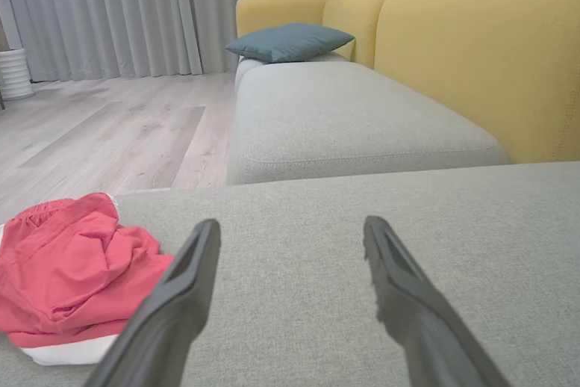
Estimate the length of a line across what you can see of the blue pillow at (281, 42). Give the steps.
True size ≈ 64.7 cm
Opposite edges: (226, 46), (352, 39)
Size in pixels = √((352 − 226)² + (46 − 39)²) = 126 px
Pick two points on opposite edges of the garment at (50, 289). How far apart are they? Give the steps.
True size ≈ 15.4 cm
Opposite edges: (11, 341), (114, 205)
Size in pixels = √((114 − 11)² + (341 − 205)²) = 171 px
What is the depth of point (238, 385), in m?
0.234
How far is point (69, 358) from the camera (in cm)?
25.1
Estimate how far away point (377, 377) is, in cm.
23.4
